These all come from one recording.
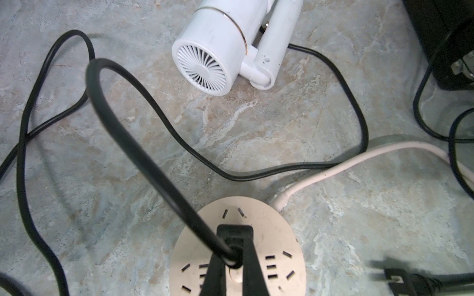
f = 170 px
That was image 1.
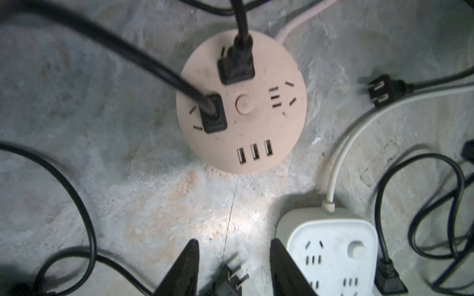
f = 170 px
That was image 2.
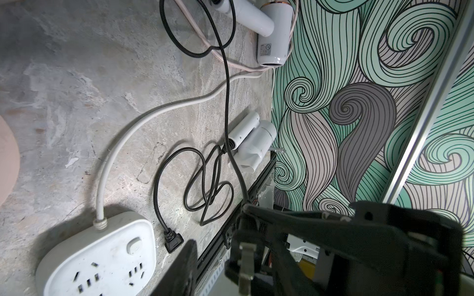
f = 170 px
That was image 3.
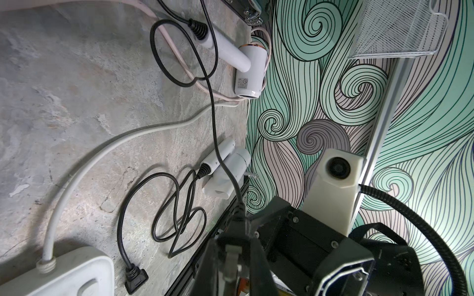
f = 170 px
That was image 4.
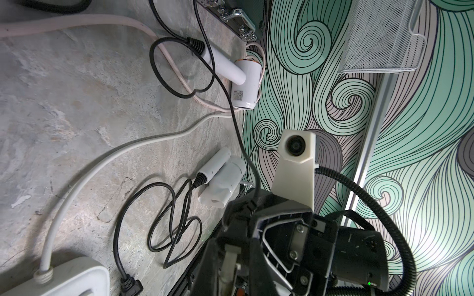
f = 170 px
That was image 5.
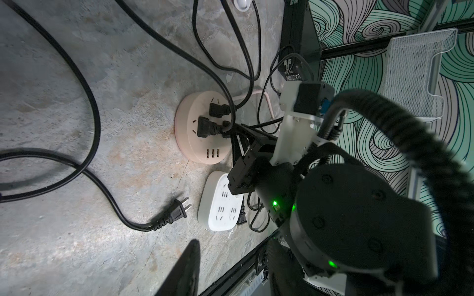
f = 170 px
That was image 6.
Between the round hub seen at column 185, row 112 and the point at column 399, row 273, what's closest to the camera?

point at column 399, row 273

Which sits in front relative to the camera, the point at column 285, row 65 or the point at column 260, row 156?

point at column 260, row 156

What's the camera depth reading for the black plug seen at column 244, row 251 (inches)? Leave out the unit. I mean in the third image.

4

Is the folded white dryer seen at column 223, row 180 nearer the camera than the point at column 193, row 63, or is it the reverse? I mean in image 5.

point at column 193, row 63

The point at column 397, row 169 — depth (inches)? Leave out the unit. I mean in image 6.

25

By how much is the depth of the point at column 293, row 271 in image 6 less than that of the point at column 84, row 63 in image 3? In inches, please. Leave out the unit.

3

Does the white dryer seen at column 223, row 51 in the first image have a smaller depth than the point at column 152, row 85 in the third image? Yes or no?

Yes.

